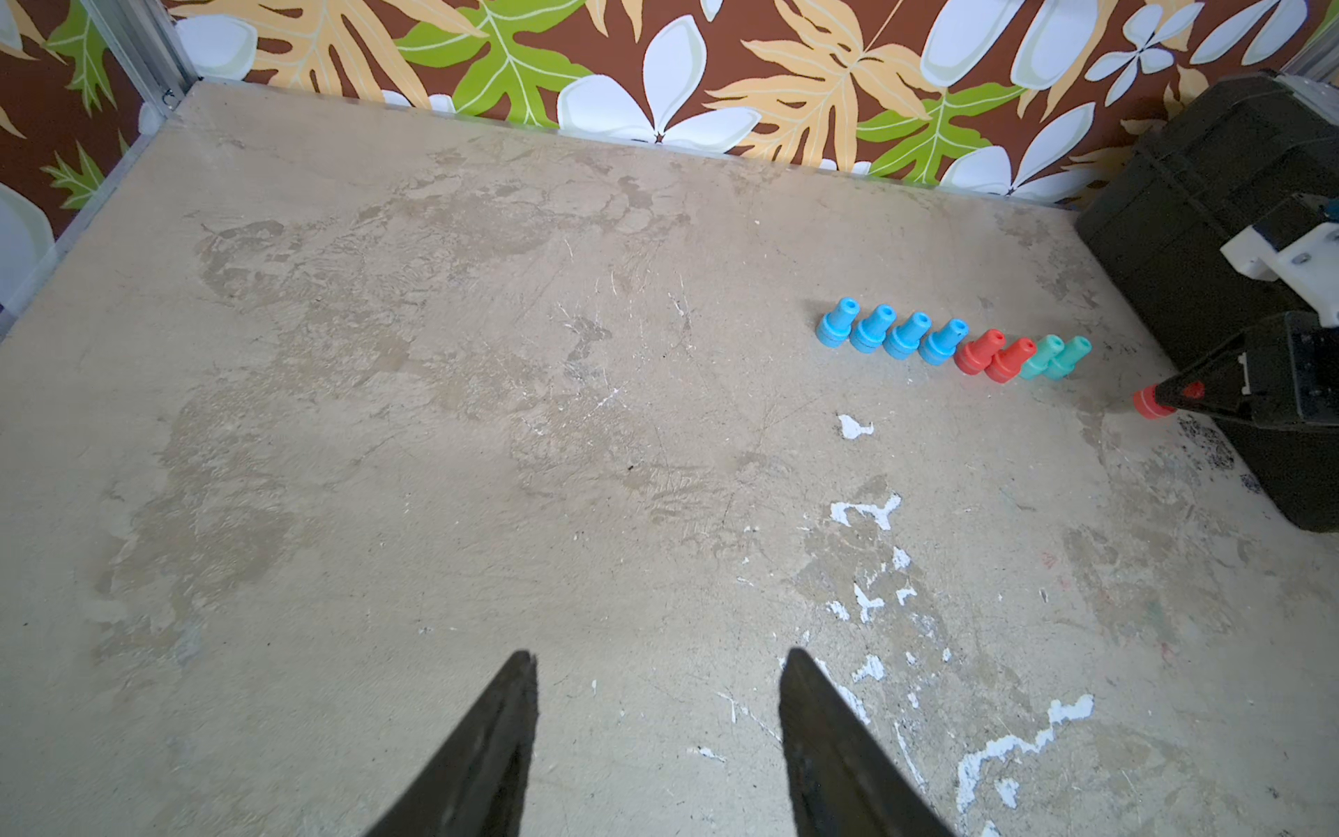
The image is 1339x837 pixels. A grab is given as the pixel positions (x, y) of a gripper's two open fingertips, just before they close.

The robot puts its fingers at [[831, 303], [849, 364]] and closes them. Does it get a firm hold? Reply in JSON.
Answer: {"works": true}

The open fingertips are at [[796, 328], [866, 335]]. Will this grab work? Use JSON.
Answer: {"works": false, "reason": "blocked"}

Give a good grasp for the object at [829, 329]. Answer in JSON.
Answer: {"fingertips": [[825, 304], [840, 361]]}

